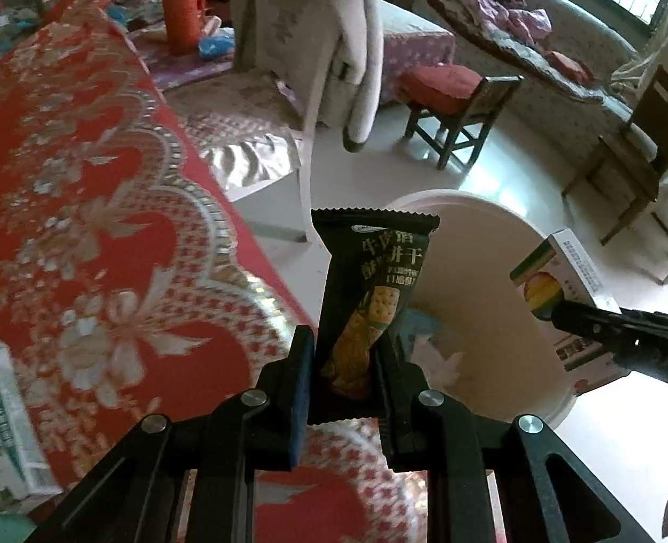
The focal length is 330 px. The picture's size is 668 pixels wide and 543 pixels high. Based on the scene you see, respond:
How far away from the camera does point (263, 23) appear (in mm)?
700

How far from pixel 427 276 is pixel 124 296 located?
369 mm

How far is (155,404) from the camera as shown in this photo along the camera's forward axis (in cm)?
16.1

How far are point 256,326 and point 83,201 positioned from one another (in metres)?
0.199

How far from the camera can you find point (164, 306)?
0.191 meters

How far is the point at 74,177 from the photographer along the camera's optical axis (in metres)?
0.236

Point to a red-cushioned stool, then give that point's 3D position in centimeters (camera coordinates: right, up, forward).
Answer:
(452, 91), at (46.1, 69.9, 108.6)

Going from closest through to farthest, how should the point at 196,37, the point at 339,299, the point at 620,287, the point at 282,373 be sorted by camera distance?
1. the point at 282,373
2. the point at 339,299
3. the point at 196,37
4. the point at 620,287

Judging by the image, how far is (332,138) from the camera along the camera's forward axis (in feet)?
4.588

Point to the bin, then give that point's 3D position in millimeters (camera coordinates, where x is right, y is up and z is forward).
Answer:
(484, 283), at (201, -18, 409)

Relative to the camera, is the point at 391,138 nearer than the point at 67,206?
No

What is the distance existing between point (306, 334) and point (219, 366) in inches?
3.80

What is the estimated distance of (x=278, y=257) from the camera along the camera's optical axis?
1.078m

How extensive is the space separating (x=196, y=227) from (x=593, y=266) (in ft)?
0.898

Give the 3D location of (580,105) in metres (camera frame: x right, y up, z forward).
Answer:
(1.422, 0.941, 1.321)

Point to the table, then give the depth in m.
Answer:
[78,230], 0.210 m

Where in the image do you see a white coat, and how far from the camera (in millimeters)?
(345,16), 431 millimeters

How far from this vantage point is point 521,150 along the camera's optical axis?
5.165ft

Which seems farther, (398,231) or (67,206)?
(67,206)

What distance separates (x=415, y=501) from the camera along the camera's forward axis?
0.497ft

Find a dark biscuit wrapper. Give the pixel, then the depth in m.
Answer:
(372, 305), 0.106 m

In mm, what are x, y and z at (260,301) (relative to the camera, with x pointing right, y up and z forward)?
(-46, -19, 203)
